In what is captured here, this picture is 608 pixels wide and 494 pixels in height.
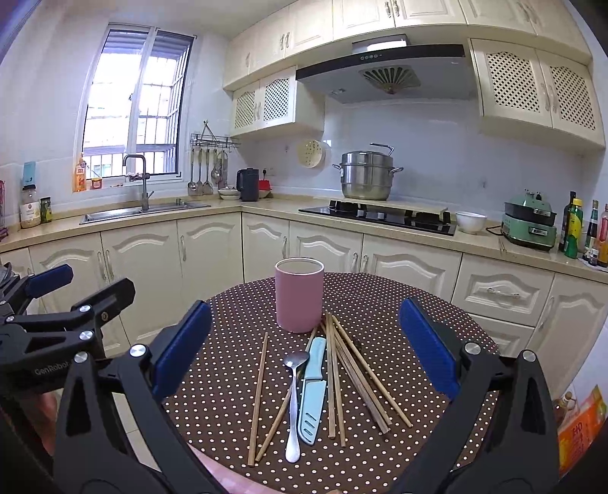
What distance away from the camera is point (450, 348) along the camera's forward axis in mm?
66

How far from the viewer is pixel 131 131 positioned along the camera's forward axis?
1.197 m

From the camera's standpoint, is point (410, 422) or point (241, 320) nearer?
point (410, 422)

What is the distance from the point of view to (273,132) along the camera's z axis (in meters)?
1.656

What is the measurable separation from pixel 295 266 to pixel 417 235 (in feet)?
1.810

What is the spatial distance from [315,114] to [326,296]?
1.373m

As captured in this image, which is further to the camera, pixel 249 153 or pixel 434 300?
pixel 249 153

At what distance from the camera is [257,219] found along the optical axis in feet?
4.271

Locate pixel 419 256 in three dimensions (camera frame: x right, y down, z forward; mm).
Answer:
(411, 78, 779)

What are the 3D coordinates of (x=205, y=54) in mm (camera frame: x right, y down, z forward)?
(-833, -1499, 1381)

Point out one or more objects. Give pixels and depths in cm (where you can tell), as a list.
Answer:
- sink (138, 211)
- brown polka-dot cloth (236, 342): 32.4 cm
- light-blue sheathed knife (312, 391): 23.4 cm
- gas hob (380, 217): 95.1 cm
- metal spoon (295, 403): 21.2 cm
- pink holder (299, 295): 35.0 cm

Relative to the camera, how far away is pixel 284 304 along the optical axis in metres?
0.360

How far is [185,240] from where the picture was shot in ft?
3.667

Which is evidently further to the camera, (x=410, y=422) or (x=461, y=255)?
(x=461, y=255)

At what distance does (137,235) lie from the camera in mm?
898

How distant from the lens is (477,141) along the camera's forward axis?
0.948 meters

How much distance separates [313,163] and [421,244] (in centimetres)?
109.3

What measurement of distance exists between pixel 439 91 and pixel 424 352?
139.4 centimetres
